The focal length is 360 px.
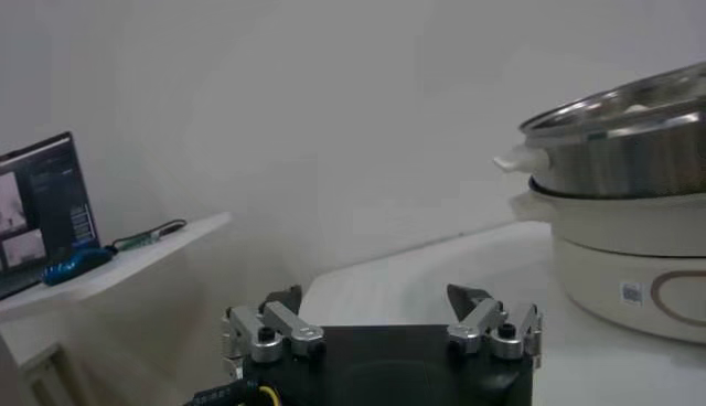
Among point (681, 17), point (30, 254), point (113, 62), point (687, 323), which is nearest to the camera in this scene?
point (687, 323)

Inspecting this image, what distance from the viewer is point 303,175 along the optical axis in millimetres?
780

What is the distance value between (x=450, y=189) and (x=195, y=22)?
62.2 cm

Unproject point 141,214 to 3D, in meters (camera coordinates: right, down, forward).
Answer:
(-0.509, 0.019, 0.852)

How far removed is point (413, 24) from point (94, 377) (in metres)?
1.223

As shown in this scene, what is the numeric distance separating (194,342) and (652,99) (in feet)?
3.444

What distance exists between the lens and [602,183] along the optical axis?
32.3cm

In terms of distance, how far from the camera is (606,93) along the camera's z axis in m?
0.490

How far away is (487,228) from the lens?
755mm

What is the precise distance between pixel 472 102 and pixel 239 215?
21.75 inches

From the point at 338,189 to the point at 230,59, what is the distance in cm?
34.7

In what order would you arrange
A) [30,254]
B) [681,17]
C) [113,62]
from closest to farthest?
[681,17] → [30,254] → [113,62]

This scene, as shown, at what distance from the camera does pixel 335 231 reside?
80.1 centimetres

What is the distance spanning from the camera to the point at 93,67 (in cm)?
78.0

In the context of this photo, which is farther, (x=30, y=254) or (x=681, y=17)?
(x=30, y=254)

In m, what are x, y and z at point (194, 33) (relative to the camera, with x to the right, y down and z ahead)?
(-0.332, -0.354, 0.738)

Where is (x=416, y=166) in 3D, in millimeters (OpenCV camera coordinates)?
(123, -83, 747)

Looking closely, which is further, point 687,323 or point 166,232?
point 166,232

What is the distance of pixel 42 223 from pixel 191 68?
426 mm

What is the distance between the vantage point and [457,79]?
700 mm

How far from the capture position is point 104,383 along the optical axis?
3.303ft

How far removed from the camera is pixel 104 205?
2.819 feet

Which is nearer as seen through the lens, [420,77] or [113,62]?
[420,77]
